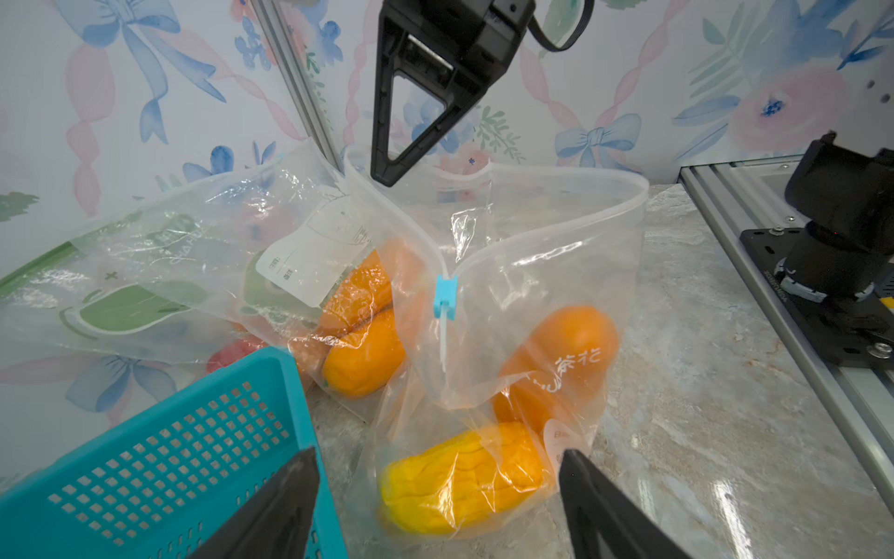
<question>To push the teal basket at pixel <144, 492> off the farther of the photo's left and right edges, which side of it do I poke, right or left? Return JSON.</question>
<answer>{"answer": "left"}</answer>
<question>Because of the teal basket at pixel <144, 492>, which side of the frame is the safe lane, right or left? Return JSON.</question>
<answer>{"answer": "right"}</answer>
